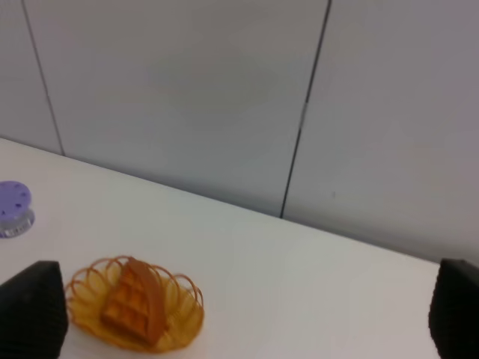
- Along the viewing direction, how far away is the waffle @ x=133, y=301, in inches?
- Its depth is about 21.7 inches.
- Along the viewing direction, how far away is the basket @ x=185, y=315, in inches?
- Its depth is about 23.0 inches.
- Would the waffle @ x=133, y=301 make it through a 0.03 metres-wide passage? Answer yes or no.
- No
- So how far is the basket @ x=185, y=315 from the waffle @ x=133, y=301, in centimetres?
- The distance is about 7.2 centimetres.
